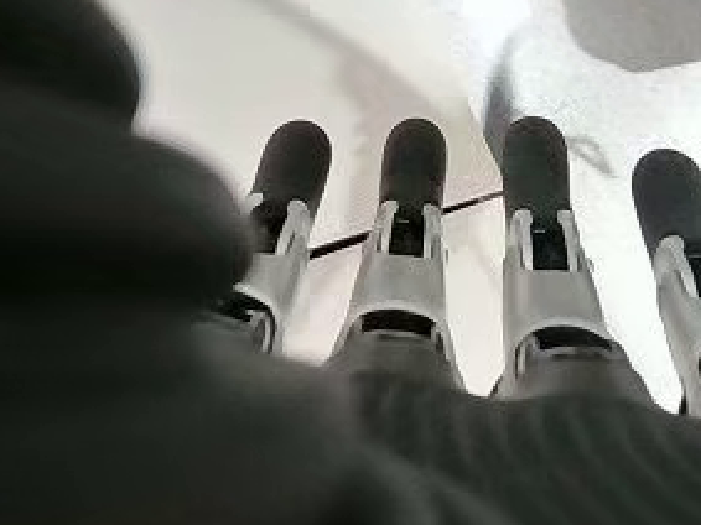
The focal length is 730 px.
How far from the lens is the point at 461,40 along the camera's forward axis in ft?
1.837

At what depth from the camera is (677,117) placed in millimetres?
511

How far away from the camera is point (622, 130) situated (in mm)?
526

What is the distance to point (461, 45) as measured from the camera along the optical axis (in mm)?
560

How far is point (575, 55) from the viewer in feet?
1.742
